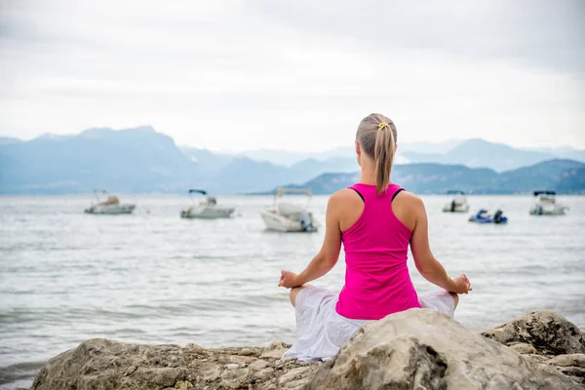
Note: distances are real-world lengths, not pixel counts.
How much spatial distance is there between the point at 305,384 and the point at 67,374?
233 cm

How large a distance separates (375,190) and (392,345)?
114 cm

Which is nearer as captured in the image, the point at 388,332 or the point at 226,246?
the point at 388,332

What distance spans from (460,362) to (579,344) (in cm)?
329

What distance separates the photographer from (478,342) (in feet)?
10.2

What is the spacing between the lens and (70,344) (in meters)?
9.10

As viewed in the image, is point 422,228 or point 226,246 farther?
point 226,246

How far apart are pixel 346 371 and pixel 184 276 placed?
1654 centimetres

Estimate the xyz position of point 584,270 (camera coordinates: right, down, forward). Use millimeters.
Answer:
(9476, 2452, 19188)

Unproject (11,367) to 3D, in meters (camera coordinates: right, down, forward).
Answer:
(-3.56, 2.18, 7.48)

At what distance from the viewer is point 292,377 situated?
165 inches

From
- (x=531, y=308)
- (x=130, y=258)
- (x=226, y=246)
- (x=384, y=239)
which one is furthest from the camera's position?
(x=226, y=246)

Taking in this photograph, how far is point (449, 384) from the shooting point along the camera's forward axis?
279cm

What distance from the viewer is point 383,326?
3.05 m

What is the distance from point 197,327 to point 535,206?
73.2 m

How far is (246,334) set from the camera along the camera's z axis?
9539 mm

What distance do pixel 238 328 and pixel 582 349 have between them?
592cm

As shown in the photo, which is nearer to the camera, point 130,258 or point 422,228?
point 422,228

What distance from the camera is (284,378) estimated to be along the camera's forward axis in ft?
13.8

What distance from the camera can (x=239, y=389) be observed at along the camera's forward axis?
4.34 metres

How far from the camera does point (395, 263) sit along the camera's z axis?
378cm

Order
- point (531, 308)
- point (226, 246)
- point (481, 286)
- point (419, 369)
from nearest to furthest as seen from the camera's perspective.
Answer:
point (419, 369) < point (531, 308) < point (481, 286) < point (226, 246)

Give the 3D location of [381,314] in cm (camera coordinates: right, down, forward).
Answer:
(57, 77, 379)
